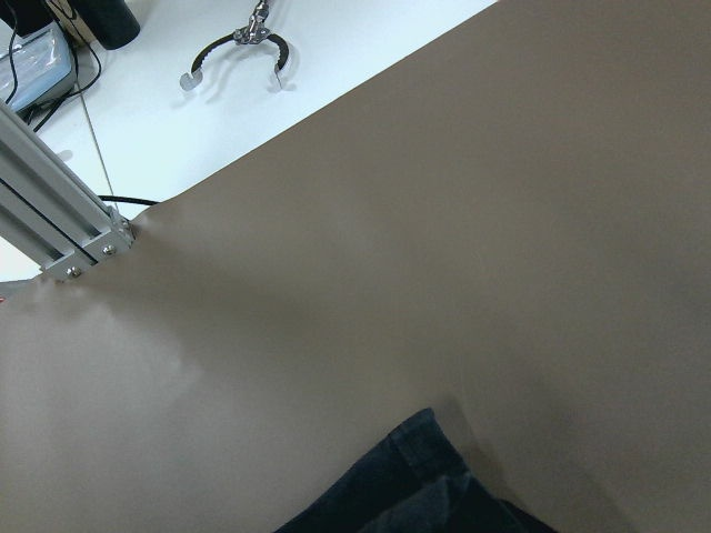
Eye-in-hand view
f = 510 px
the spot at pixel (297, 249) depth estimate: 377 mm.
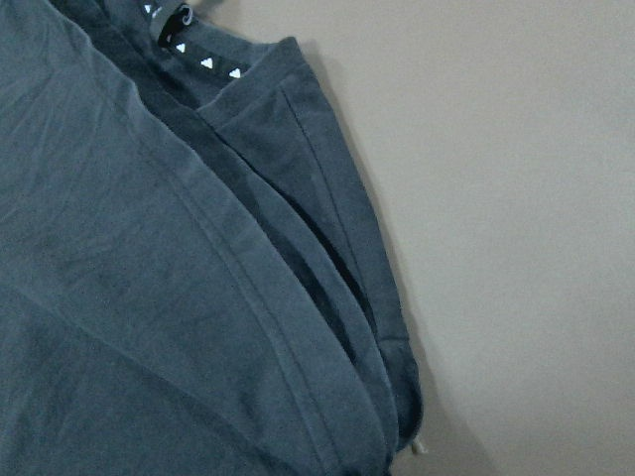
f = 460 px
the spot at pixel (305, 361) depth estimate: 166 mm.
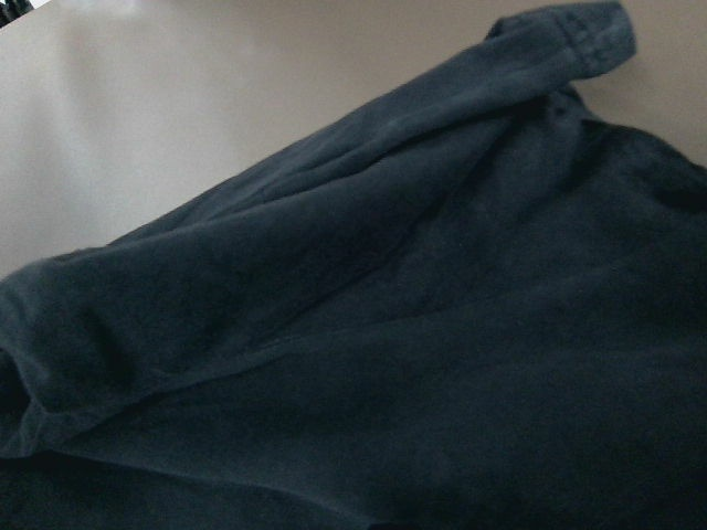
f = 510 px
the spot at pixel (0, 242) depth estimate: 323 mm.
